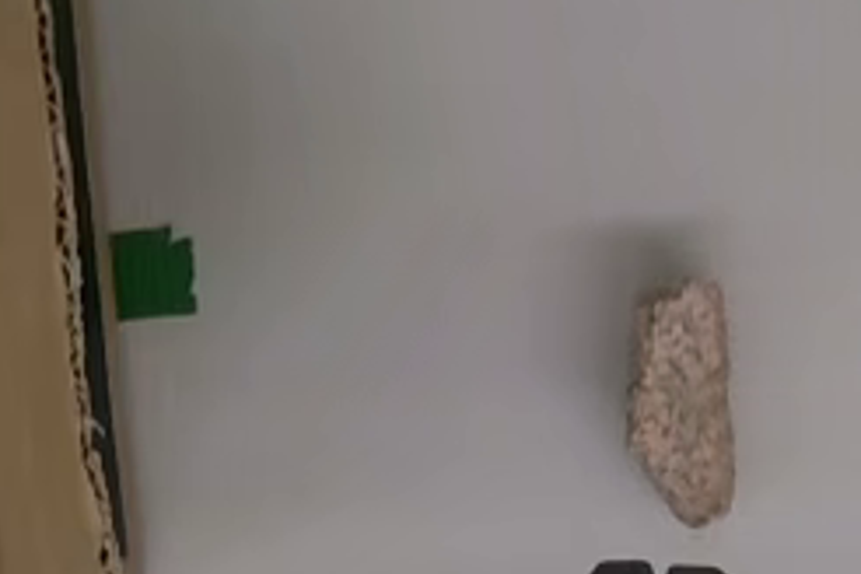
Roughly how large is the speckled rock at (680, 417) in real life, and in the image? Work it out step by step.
True size ≈ 6.2 cm
Edges: (680, 288), (680, 519)
Apparent size = 519 - 288 = 231 px
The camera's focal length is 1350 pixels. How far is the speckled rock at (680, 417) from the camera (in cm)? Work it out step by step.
Distance from the camera = focal length * true size / apparent size = 1350 * 6.2 / 231 = 36.2 cm
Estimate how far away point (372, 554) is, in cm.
39.1
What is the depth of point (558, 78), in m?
0.388
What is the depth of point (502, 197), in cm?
38.9
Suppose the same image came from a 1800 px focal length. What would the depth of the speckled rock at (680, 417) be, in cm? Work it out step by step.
Distance from the camera = focal length * true size / apparent size = 1800 * 6.2 / 231 = 48.3 cm
